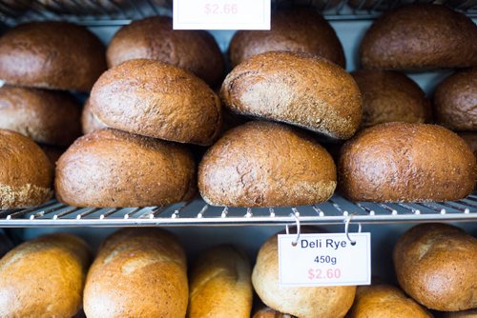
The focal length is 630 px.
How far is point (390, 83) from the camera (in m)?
0.803
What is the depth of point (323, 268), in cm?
65.9
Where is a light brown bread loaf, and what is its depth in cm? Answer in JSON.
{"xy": [296, 92], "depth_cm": 65.9}
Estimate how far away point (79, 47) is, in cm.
81.9
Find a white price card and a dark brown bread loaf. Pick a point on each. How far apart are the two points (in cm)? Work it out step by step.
White price card: at (324, 260), depth: about 66.1 cm
Dark brown bread loaf: at (124, 171), depth: about 67.1 cm
Difference in the image plane: about 23.2 cm
Depth difference = 67.1 - 66.1 = 1.0 cm
Straight-line distance = sqrt(difference in the image plane^2 + depth difference^2) = sqrt(23.2^2 + 1.0^2) = 23.2 cm
